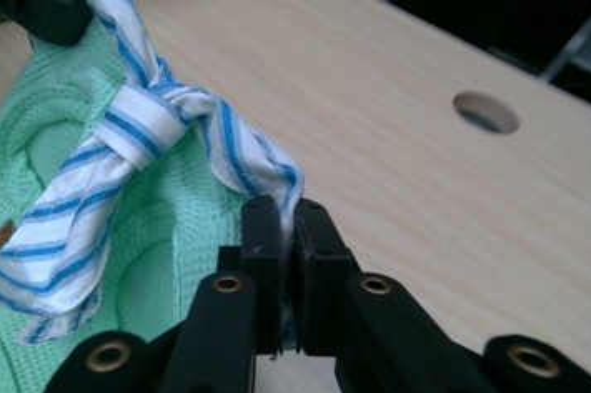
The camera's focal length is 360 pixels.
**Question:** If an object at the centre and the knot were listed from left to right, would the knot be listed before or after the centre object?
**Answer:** before

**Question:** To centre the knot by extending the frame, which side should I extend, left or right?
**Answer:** left

